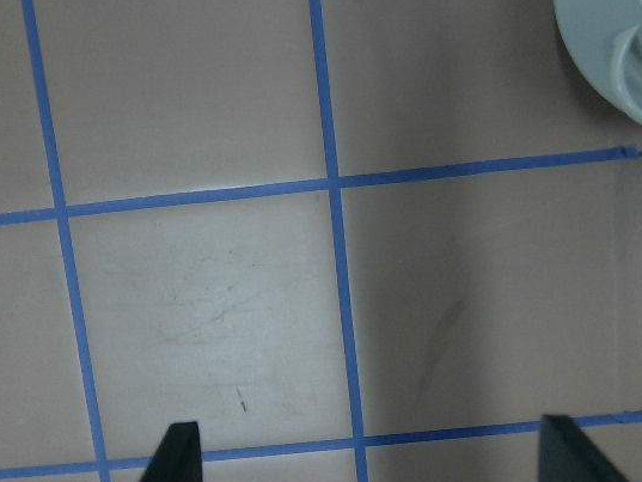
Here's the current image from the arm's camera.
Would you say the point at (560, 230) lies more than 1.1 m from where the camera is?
No

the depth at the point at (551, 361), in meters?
About 0.491 m

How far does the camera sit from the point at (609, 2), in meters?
About 0.352 m

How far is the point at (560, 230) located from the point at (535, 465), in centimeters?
About 21.7 cm

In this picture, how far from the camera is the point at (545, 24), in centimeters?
About 44.7 cm

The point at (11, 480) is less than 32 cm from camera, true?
No

